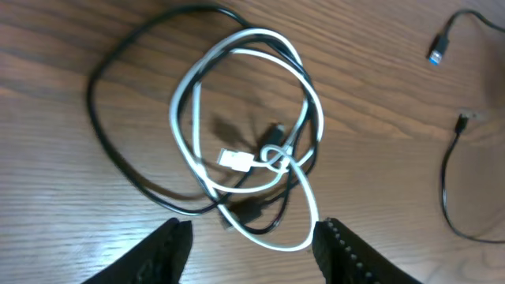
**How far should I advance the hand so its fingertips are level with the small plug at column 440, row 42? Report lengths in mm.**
about 267 millimeters

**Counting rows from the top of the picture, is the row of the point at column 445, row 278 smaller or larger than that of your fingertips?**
larger

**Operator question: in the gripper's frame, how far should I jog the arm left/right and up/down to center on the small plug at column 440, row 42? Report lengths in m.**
right: 0.232 meters / up: 0.044 meters

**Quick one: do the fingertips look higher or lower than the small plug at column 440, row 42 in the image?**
lower

